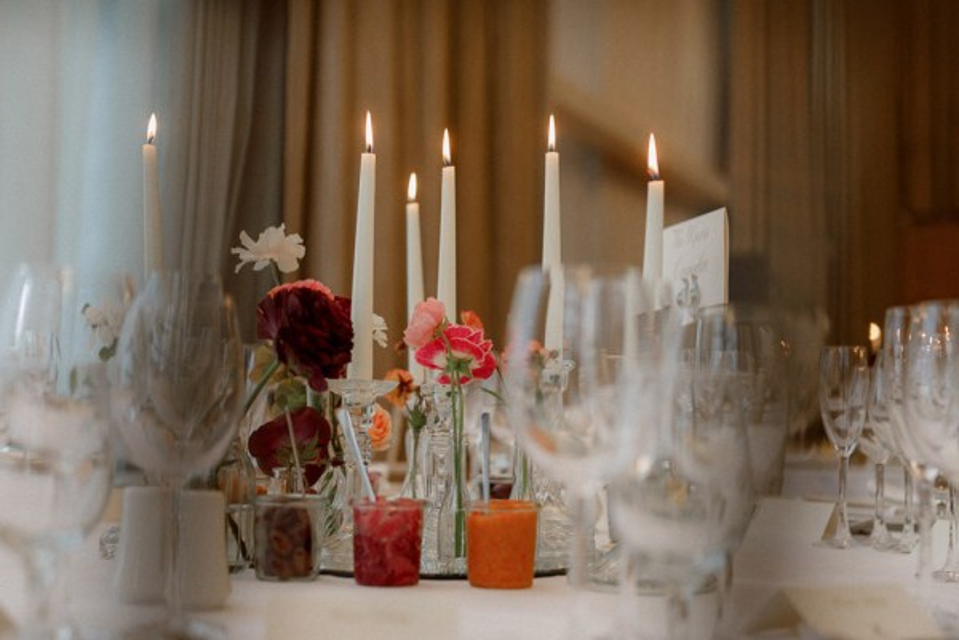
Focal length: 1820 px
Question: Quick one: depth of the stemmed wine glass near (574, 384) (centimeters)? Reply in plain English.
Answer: Looking through the camera, the stemmed wine glass near (574, 384) is about 115.8 cm away.

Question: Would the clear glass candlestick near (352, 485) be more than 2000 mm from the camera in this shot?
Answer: no

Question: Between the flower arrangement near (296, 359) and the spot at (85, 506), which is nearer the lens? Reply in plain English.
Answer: Comparing the spot at (85, 506) with the flower arrangement near (296, 359), the nearer to the camera is the spot at (85, 506).

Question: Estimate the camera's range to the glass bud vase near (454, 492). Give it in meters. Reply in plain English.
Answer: Along the camera's viewing axis, the glass bud vase near (454, 492) is 1.437 m out.

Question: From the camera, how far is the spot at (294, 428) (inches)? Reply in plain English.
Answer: The spot at (294, 428) sits 56.0 in from the camera.

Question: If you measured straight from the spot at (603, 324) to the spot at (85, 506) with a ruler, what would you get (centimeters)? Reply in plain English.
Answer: From the spot at (603, 324) to the spot at (85, 506) it is 34.0 cm.

